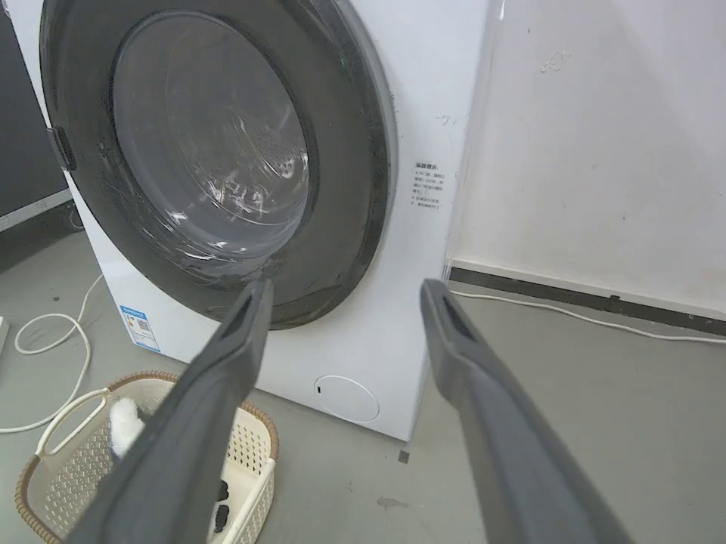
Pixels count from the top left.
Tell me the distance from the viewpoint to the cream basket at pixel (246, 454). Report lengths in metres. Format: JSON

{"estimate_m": 0.555}

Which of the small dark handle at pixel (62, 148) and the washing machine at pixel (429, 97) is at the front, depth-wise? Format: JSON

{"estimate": "washing machine"}

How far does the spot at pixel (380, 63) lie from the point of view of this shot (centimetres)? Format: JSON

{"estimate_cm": 33.3}

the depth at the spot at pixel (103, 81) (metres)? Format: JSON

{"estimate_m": 0.440}

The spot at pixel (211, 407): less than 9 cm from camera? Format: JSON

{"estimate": true}

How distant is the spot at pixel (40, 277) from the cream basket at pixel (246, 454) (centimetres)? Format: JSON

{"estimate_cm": 93.5}

